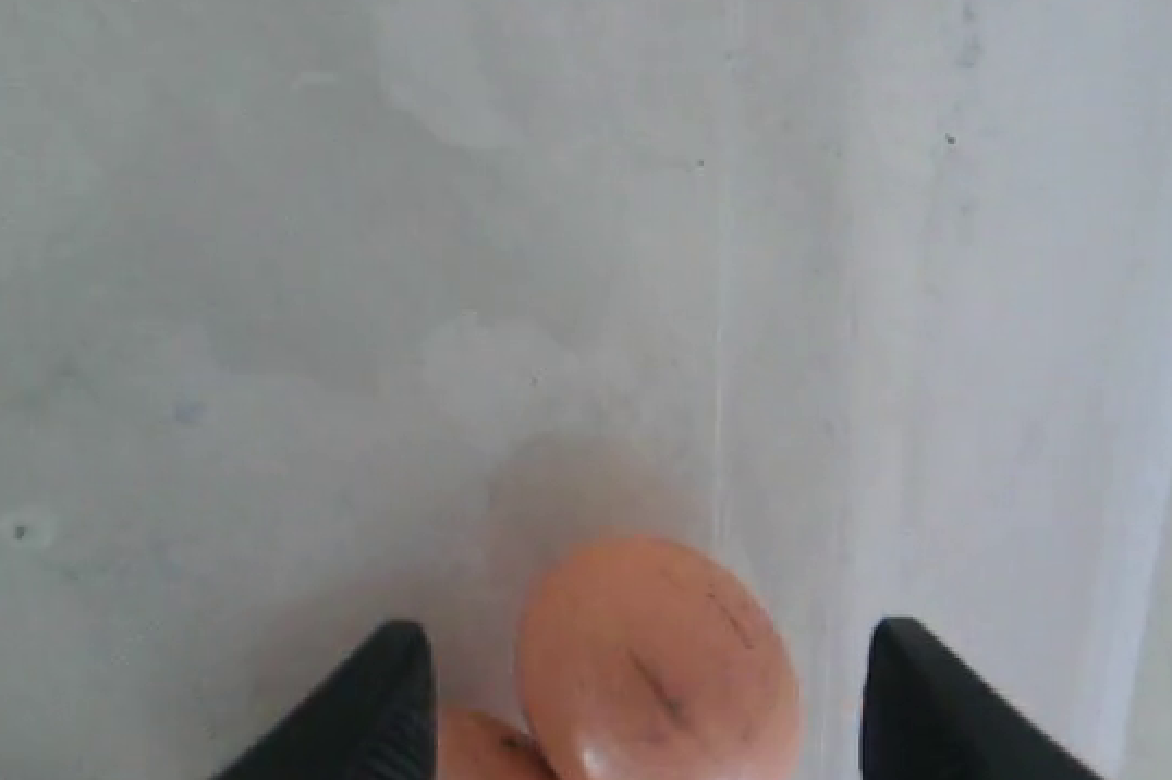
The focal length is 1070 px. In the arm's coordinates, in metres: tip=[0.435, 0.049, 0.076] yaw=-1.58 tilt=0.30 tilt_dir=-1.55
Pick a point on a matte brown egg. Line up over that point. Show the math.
Matte brown egg: pixel (658, 689)
Going straight down, the gripper lands at: (525, 442)
Error right in the picture: about 0.012 m
Error up in the picture: about -0.025 m
Picture right, in the arm's axes = (cos(yaw), sin(yaw)) = (cos(-1.58), sin(-1.58)) = (-0.009, -1.000)
Picture up, in the arm's axes = (-sin(yaw), cos(yaw)) = (1.000, -0.009)
Move = error right * picture right + error up * picture up = 0.012 * (-0.009, -1.000) + (-0.025) * (1.000, -0.009) = (-0.025, -0.012) m
New position = tip + move = (0.435, 0.049) + (-0.025, -0.012) = (0.410, 0.037) m
Distance to move = sqrt((-0.025)^2 + (-0.012)^2) = 0.028 m
Lined up before moving (within 0.02 m)? 0.028 >= 0.02, so no
